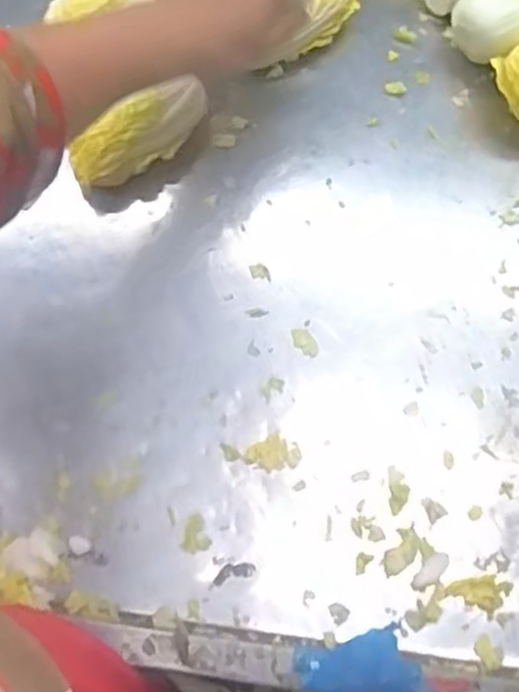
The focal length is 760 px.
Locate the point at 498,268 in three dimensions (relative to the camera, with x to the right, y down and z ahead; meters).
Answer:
(0.179, -0.059, 0.555)

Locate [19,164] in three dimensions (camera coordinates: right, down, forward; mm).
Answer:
(-119, -92, 384)

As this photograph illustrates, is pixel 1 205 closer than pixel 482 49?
Yes

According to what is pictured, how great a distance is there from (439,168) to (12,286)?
33.3 centimetres

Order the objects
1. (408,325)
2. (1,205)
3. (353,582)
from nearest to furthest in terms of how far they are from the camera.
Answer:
1. (1,205)
2. (353,582)
3. (408,325)

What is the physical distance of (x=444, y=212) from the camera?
574 mm

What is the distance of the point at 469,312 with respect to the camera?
54.6cm

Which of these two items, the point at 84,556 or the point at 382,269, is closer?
the point at 84,556

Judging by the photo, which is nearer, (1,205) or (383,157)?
(1,205)

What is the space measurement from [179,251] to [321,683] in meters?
0.302

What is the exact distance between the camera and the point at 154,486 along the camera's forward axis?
504 millimetres

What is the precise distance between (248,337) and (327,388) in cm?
6.6

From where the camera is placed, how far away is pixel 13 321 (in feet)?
1.776

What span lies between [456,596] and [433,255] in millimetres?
239

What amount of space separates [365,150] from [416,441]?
23.7cm

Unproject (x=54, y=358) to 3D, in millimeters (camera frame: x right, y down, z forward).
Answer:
(-140, 6, 538)

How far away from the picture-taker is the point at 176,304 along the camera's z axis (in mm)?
553

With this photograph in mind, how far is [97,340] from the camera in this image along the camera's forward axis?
54.4 centimetres

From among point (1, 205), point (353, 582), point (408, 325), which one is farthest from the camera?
point (408, 325)

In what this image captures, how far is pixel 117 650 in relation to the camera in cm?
44.6

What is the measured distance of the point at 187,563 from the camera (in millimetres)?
485

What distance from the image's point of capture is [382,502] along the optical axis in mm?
499

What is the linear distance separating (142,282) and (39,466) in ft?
0.469
